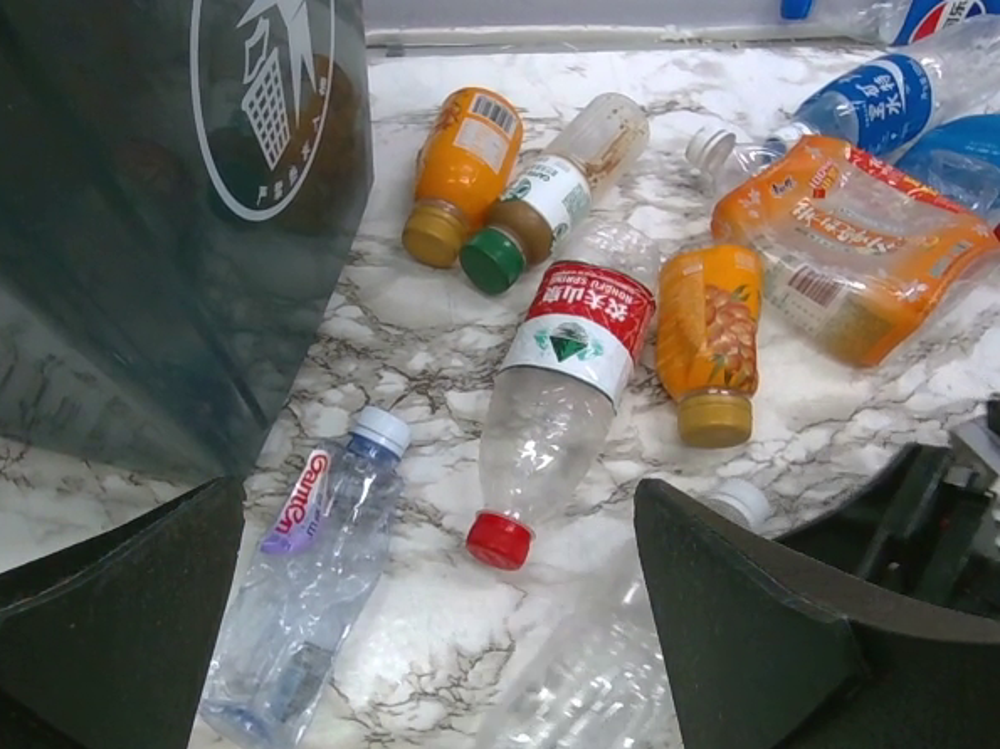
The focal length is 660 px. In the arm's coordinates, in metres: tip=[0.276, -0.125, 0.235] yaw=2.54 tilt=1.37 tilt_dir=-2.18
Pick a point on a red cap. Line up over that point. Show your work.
Red cap: pixel (498, 538)
Where the gripper would land: (448, 650)
Offset right in the image ≈ 0.024 m
Offset up in the image ≈ 0.046 m
Image right, in the arm's axes = (cos(yaw), sin(yaw)) = (cos(2.54), sin(2.54)) = (-0.824, 0.566)
Image up, in the arm's axes = (-sin(yaw), cos(yaw)) = (-0.566, -0.824)
Move = offset right × image right + offset up × image up = 0.024 × (-0.824, 0.566) + 0.046 × (-0.566, -0.824) = (-0.046, -0.024) m
Goal = tip + move = (0.276, -0.125) + (-0.046, -0.024) = (0.230, -0.149) m
Distance to move = √((-0.046)² + (-0.024)²) = 0.052 m
Lined up to begin with (within 0.02 m)? 0.052 ≥ 0.02, so no
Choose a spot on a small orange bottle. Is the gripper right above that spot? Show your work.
Small orange bottle: pixel (468, 155)
Where the gripper would land: (448, 650)
Offset right in the image ≈ 0.010 m
Offset up in the image ≈ 0.295 m
Image right, in the arm's axes = (cos(yaw), sin(yaw)) = (cos(2.54), sin(2.54)) = (-0.824, 0.566)
Image up, in the arm's axes = (-sin(yaw), cos(yaw)) = (-0.566, -0.824)
Move = offset right × image right + offset up × image up = 0.010 × (-0.824, 0.566) + 0.295 × (-0.566, -0.824) = (-0.175, -0.237) m
Goal = tip + move = (0.276, -0.125) + (-0.175, -0.237) = (0.101, -0.362) m
Distance to move = √((-0.175)² + (-0.237)²) = 0.295 m
Lined up (within 0.02 m)? 0.295 ≥ 0.02, so no
